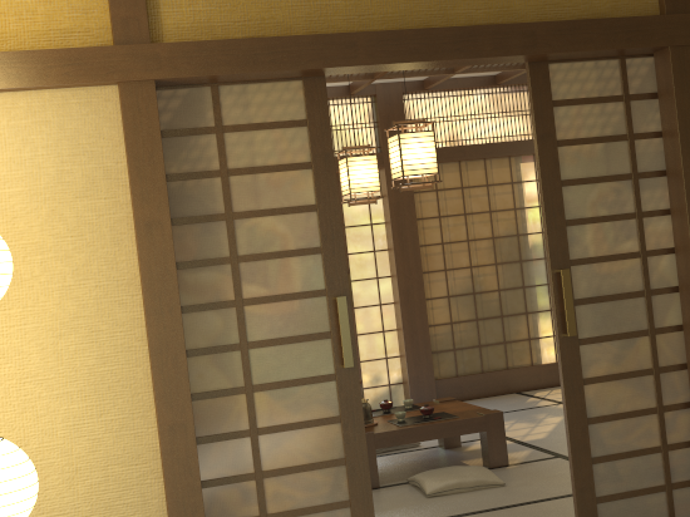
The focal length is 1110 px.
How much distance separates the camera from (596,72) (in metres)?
5.06

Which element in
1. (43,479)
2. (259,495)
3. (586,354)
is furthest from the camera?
(586,354)

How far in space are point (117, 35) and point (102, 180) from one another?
562 millimetres

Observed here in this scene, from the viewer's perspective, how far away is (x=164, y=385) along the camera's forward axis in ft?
14.3

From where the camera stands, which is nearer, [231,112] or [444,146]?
[231,112]

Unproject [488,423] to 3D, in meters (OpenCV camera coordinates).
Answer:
(0.92, 1.05, 7.08)

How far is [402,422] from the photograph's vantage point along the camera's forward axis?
7.17 m

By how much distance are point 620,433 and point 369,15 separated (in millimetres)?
2181

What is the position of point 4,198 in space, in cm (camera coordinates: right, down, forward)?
(-130, -23, 427)

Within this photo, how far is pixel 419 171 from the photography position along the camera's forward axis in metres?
6.26

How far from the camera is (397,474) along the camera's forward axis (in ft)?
23.7

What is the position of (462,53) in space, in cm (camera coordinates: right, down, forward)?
(49, -86, 468)

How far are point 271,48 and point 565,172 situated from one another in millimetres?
1463

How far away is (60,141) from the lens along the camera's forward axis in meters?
4.33

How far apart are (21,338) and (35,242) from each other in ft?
1.21

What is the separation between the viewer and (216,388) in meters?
4.59

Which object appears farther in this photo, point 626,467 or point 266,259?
point 626,467

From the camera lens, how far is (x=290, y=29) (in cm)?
457

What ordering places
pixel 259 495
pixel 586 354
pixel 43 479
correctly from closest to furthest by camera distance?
pixel 43 479
pixel 259 495
pixel 586 354

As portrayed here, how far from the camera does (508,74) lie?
10152mm

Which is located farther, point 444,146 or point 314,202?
point 444,146

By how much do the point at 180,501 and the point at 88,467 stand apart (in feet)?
1.24

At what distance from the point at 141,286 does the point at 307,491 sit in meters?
1.12
